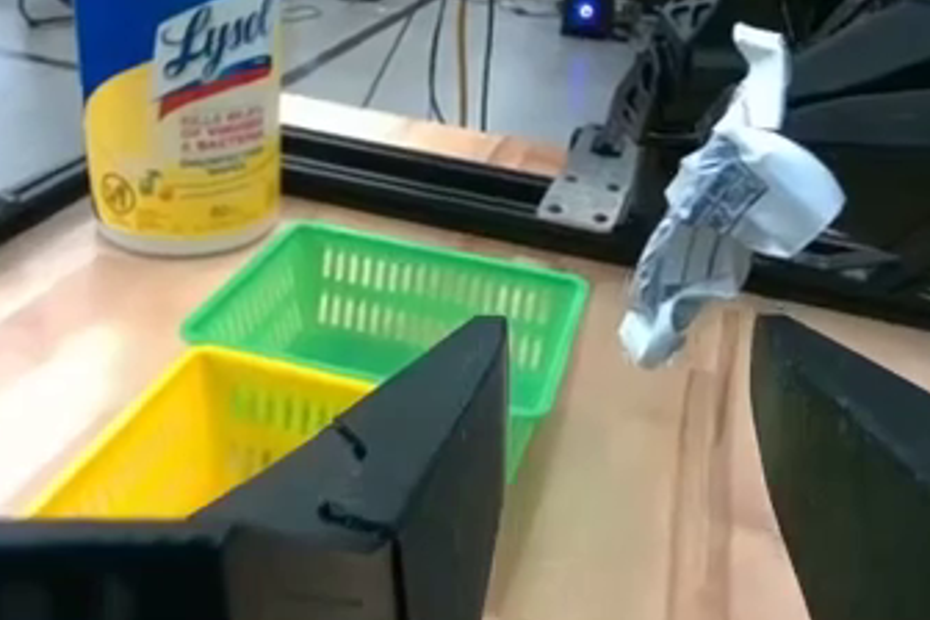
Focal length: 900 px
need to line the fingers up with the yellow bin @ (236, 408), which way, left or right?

Left

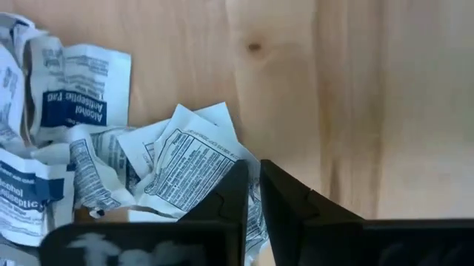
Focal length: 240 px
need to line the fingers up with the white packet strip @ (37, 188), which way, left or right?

Left

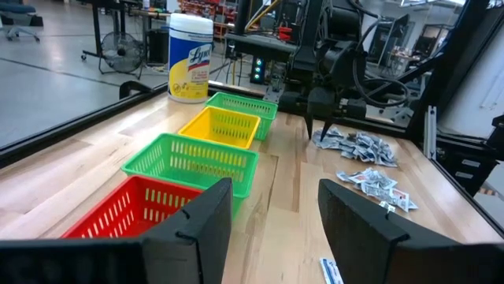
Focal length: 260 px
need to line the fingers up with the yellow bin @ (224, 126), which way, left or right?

Left

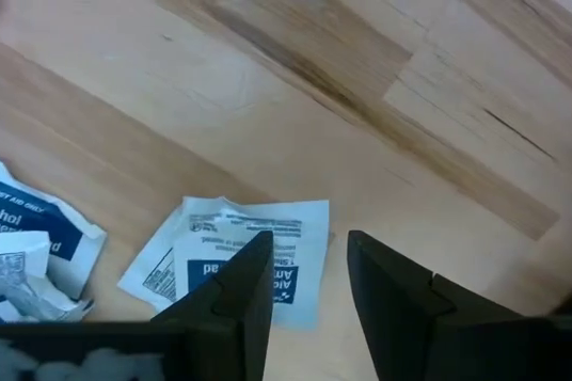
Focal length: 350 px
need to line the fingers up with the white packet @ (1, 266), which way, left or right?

Left

